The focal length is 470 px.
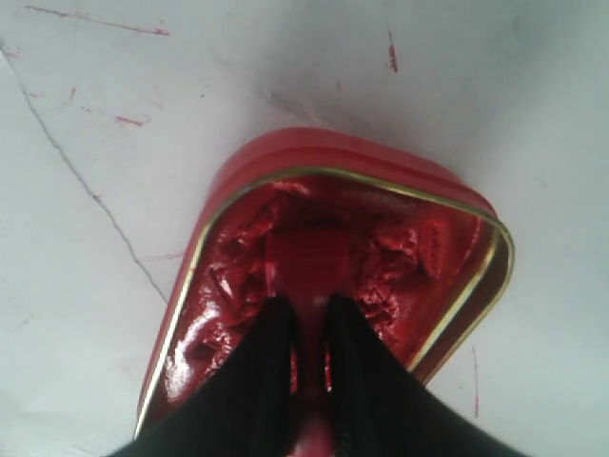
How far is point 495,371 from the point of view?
0.646ft

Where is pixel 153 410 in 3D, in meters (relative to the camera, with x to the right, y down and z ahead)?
(-0.047, 0.064, 0.148)

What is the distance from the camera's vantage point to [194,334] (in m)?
0.14

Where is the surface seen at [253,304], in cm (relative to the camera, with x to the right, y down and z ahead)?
(-1.4, 2.8, 13.7)

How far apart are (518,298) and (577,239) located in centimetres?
3.1

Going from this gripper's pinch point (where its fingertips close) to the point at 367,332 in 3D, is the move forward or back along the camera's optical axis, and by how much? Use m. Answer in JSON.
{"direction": "back", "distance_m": 0.024}

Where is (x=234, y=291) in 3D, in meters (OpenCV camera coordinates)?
(-0.020, 0.024, 0.135)

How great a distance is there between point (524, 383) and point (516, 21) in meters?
0.14

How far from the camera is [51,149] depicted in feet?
0.49

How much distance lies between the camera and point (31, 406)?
187 mm

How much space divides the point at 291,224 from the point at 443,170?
60 mm

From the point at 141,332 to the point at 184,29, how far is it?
0.360 feet

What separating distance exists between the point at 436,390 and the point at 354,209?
0.360 ft

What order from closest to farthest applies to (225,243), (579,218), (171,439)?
(171,439) → (225,243) → (579,218)

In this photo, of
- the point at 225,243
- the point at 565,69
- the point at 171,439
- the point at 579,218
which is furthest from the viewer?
the point at 579,218

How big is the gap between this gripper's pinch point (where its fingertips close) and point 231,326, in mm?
30

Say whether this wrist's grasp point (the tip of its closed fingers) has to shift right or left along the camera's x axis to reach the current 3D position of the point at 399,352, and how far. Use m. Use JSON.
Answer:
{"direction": "right", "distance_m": 0.029}

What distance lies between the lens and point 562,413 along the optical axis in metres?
0.21

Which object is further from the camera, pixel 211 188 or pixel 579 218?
pixel 579 218

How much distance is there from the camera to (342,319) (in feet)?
0.33

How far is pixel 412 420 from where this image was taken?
6.8 cm

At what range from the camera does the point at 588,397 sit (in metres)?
0.21

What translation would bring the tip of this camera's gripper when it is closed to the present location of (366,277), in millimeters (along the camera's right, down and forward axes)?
(17, -11, 19)

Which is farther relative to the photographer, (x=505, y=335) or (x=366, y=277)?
(x=505, y=335)

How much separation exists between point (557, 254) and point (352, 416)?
0.439 feet

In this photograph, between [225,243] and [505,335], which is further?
[505,335]

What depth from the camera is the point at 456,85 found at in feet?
0.49
